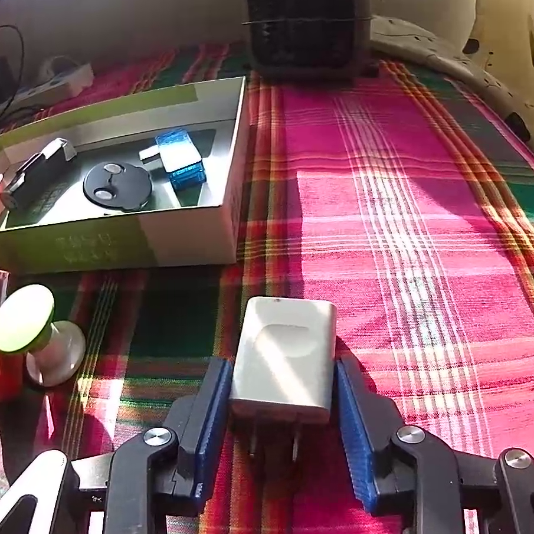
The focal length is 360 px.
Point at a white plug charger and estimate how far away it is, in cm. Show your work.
Position in the image: (285, 355)
Endpoints: (236, 356), (333, 363)
Apparent size = √((333 - 236)² + (363 - 356)²) = 97 px
True size ≈ 3.1 cm
Distance = focal length × true size / apparent size = 360 × 3.1 / 97 = 11.5 cm
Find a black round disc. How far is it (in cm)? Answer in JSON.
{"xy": [117, 184], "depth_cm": 18.6}
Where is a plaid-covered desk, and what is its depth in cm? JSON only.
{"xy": [429, 210], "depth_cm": 18.1}
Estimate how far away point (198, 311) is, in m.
0.15
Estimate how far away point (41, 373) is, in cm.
12.9
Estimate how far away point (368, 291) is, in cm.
15.1
